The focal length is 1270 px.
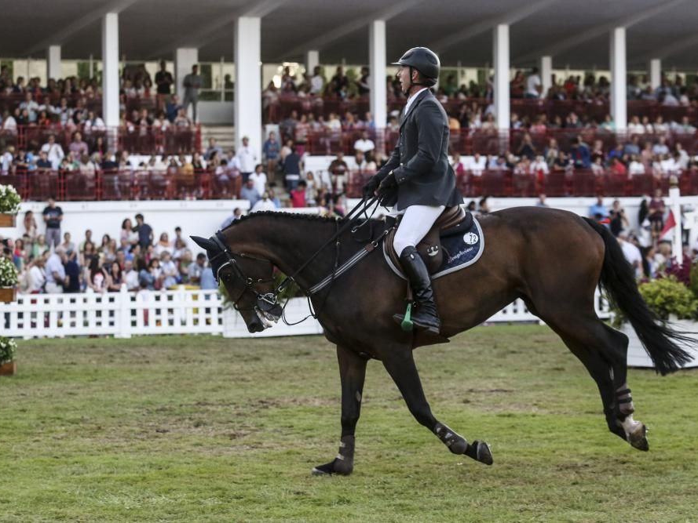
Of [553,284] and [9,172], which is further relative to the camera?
[9,172]

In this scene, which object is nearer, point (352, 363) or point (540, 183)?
point (352, 363)

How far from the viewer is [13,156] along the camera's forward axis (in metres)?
27.8

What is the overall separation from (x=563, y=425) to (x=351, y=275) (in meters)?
3.10

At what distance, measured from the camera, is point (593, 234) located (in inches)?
369

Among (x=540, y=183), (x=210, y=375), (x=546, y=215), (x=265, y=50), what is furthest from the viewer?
(x=265, y=50)

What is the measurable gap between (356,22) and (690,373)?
2155 centimetres

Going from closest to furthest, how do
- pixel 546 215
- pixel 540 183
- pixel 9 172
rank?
1. pixel 546 215
2. pixel 9 172
3. pixel 540 183

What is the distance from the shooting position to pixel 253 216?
9.23 metres

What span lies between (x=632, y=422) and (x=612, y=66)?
29.1 metres

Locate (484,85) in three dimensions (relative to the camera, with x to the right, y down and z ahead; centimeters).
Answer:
(441, -574, 4135)

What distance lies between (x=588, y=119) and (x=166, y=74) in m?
12.3

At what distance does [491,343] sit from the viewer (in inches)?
759

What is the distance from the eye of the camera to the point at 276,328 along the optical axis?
20.9 metres

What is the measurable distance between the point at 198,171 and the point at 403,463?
66.1 feet

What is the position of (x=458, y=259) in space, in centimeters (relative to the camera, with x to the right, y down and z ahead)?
(78, -1, 902)

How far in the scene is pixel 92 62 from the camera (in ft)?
132

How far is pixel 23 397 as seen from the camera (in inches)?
529

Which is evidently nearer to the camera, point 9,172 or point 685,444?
point 685,444

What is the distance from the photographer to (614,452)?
966 cm

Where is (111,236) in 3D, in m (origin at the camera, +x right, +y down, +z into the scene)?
(-5.25, -0.55, 27.93)

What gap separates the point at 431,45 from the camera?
40.3m

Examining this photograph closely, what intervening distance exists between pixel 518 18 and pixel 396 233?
2725 cm
